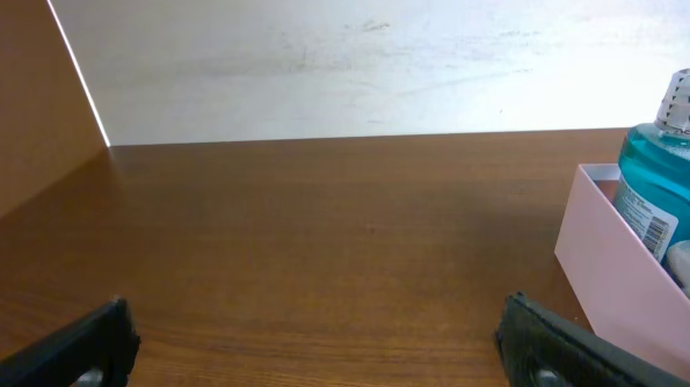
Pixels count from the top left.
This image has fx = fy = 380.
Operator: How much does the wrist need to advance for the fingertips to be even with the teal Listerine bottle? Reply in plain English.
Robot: Around 147 millimetres to go.
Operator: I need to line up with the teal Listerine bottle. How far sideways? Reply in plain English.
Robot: From here, 219 millimetres right.
